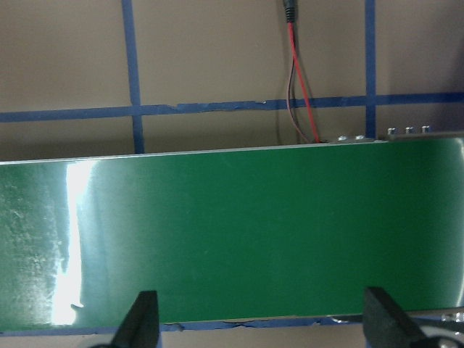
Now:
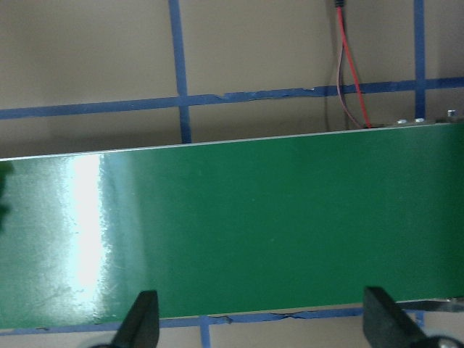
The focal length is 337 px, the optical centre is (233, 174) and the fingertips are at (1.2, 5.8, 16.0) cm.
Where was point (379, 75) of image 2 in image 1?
[331, 90]
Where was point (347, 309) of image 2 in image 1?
[298, 319]
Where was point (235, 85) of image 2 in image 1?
[188, 96]
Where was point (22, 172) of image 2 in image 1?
out of view
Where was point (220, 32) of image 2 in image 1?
[173, 42]
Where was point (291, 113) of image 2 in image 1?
[243, 125]
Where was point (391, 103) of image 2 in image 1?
[342, 118]
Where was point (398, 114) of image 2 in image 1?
[348, 129]
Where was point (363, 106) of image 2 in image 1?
[313, 120]
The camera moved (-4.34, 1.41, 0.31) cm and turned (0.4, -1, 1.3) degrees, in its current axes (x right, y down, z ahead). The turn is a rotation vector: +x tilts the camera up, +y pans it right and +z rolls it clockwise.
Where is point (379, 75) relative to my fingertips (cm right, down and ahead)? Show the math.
Same point in image 1: (331, 90)
Lens distortion: small
Without the rotation = (331, 90) rotated by (-0.4, 1, -1.3) degrees = (335, 90)
Disparity in x = 335 - 379 = -44 px
Pixels from centre = 335 - 233 = 102 px
Depth = (focal length * move right - pixels from centre * move ahead) / disparity = (337 * (-4.34) - 102 * 0.31) / (-44) = (-1462.58 - 31.62) / (-44) = -1494.2 / (-44) = 34.0 cm
Right of the camera = (x - centre x) * depth / focal length = (379 - 233) * 34.0 / 337 = 14.7 cm
Down from the camera = (y - centre y) * depth / focal length = (75 - 174) * 34.0 / 337 = -10.0 cm
From the fingertips = (right, down, depth) - fingertips = (14.7, -10.0, 34.0) - (1.2, 5.8, 16.0) = (13.5, -15.8, 18.0) cm
Between the fingers? no
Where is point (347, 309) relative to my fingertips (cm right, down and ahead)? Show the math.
Same point in image 1: (298, 319)
Lens distortion: small
Without the rotation = (298, 319) rotated by (-0.4, 1, -1.3) degrees = (308, 321)
Disparity in x = 308 - 347 = -39 px
Pixels from centre = 308 - 233 = 75 px
Depth = (focal length * move right - pixels from centre * move ahead) / disparity = (337 * (-4.34) - 75 * 0.31) / (-39) = (-1462.58 - 23.25) / (-39) = -1485.83 / (-39) = 38.1 cm
Right of the camera = (x - centre x) * depth / focal length = (347 - 233) * 38.1 / 337 = 12.9 cm
Down from the camera = (y - centre y) * depth / focal length = (309 - 174) * 38.1 / 337 = 15.3 cm
From the fingertips = (right, down, depth) - fingertips = (12.9, 15.3, 38.1) - (1.2, 5.8, 16.0) = (11.7, 9.5, 22.1) cm
Between the fingers? no
